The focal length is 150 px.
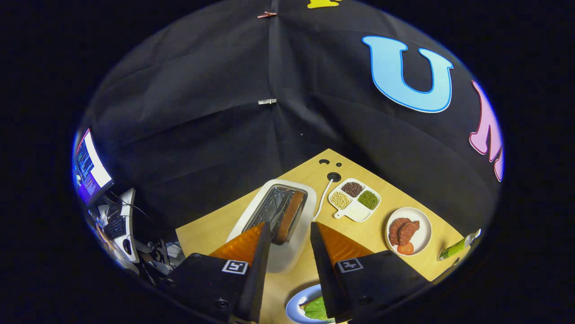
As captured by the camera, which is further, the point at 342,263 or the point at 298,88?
the point at 298,88

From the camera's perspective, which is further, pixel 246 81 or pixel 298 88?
pixel 298 88

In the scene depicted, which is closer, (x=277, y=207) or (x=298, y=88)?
(x=277, y=207)

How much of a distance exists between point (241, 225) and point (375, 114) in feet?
1.869

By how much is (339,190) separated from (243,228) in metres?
0.355

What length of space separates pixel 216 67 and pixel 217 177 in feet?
2.267

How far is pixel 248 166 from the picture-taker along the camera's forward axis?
88.3 cm

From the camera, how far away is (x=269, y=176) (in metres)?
1.018

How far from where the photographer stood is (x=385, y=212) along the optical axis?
0.399 m

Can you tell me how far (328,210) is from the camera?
438mm

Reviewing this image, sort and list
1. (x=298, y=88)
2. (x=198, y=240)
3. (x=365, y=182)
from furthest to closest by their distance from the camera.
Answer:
(x=298, y=88) → (x=365, y=182) → (x=198, y=240)

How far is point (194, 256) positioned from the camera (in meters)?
0.062

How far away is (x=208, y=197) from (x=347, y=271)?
0.945 m

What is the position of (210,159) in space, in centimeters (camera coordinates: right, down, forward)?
(-43.5, -5.2, 71.2)

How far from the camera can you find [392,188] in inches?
18.61

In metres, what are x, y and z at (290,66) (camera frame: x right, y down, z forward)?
(-0.006, -0.601, 0.588)

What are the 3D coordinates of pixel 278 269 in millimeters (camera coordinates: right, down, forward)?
(-20, 178, 174)

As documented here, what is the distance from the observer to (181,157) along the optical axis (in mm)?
593

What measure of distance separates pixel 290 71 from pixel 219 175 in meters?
0.769

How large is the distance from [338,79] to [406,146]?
0.394 metres

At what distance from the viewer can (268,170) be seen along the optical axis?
99.0 cm

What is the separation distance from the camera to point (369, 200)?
17.11 inches

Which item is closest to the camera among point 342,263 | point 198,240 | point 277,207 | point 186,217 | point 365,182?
point 342,263
